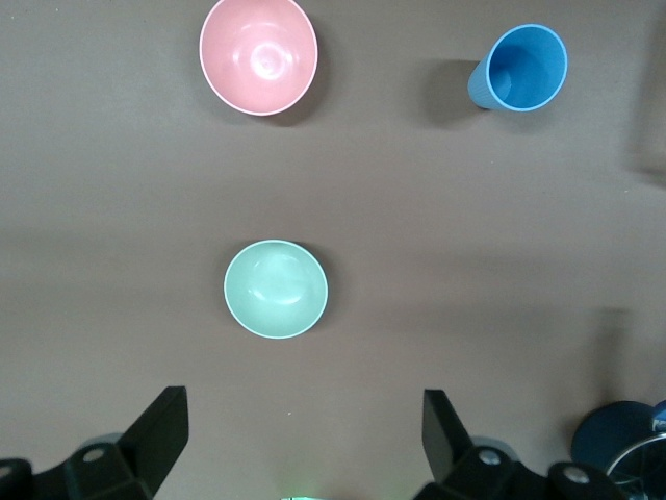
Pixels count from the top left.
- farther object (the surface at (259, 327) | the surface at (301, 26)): the surface at (259, 327)
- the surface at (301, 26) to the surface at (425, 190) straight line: 25 centimetres
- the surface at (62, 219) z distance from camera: 56 centimetres
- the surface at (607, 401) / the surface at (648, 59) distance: 49 centimetres
